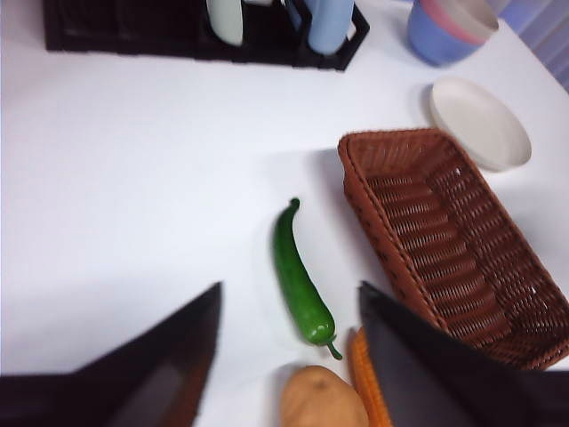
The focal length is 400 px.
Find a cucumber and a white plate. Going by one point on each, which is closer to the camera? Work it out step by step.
Cucumber: pixel (298, 279), depth: about 37.0 cm
White plate: pixel (480, 120), depth: about 70.5 cm
Comparison: 37.0 < 70.5
Closer: cucumber
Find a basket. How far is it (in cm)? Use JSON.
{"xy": [453, 250], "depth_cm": 47.7}
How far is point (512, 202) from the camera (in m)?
0.616
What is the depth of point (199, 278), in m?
0.367
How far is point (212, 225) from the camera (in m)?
0.401
